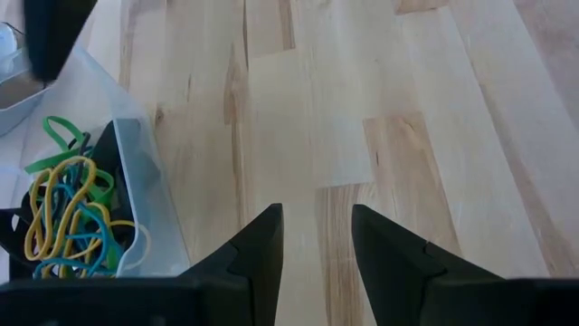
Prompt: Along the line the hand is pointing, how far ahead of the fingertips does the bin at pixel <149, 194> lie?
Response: about 11.4 cm

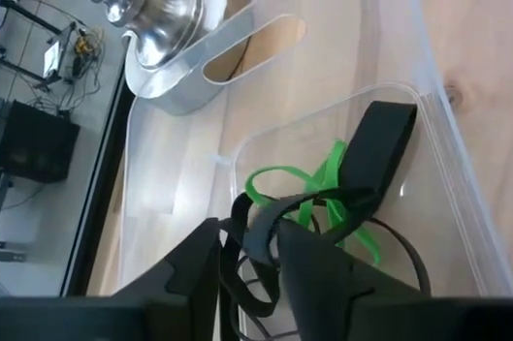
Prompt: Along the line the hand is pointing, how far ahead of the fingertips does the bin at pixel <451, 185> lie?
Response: about 3.2 cm

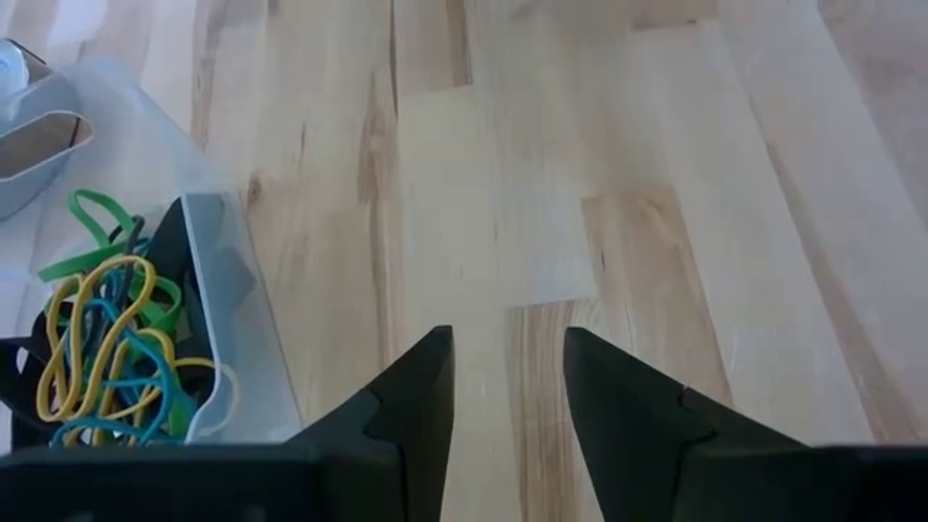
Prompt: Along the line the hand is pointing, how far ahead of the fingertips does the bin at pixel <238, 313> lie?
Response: about 11.5 cm

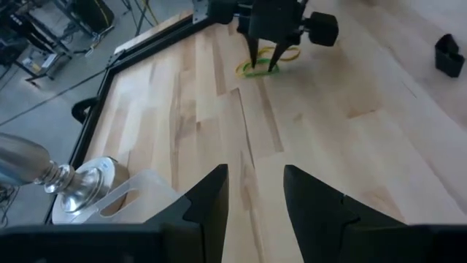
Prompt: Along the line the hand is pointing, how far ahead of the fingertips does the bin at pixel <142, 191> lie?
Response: about 22.2 cm

